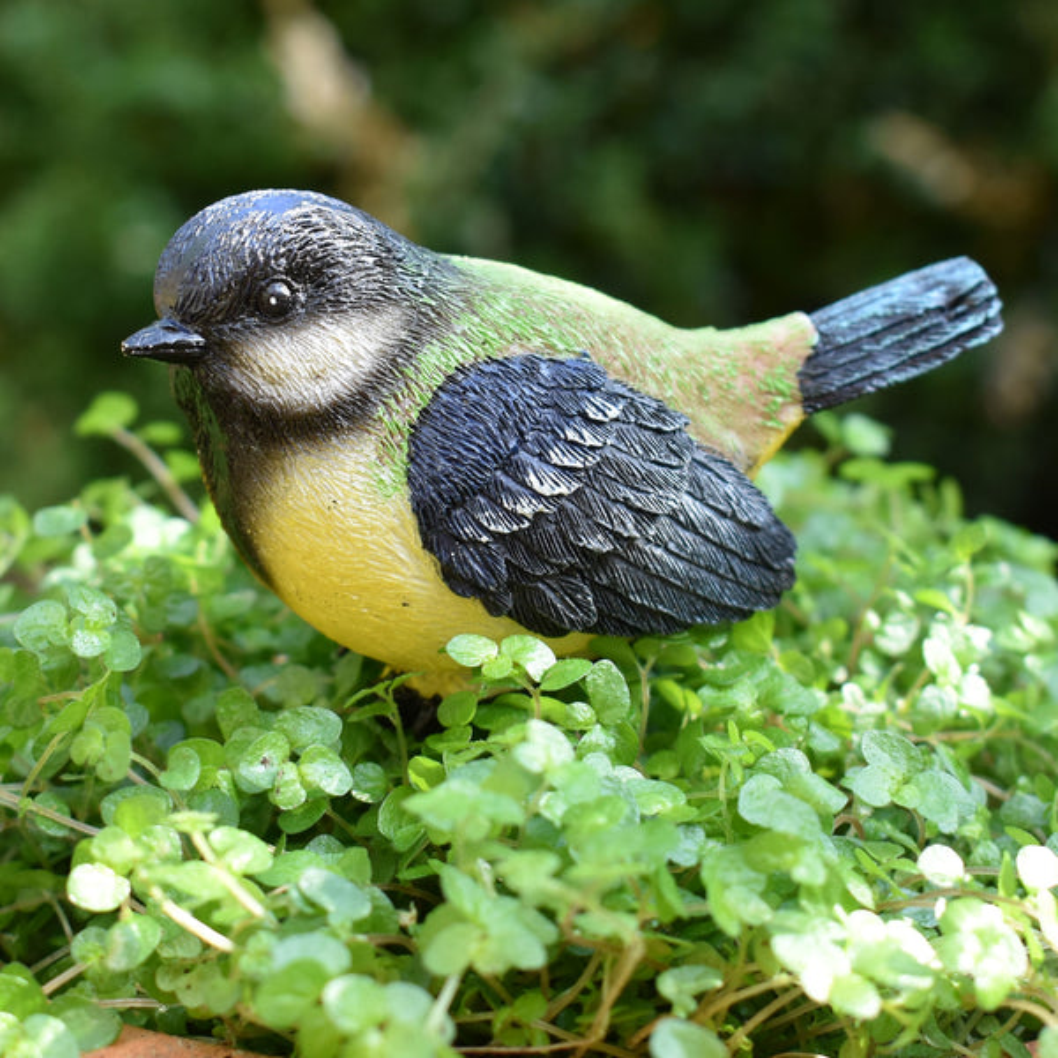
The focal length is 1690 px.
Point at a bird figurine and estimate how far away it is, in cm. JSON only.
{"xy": [503, 431], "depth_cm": 21.9}
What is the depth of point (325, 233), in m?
0.216
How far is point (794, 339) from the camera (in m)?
0.256
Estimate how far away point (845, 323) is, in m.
0.260
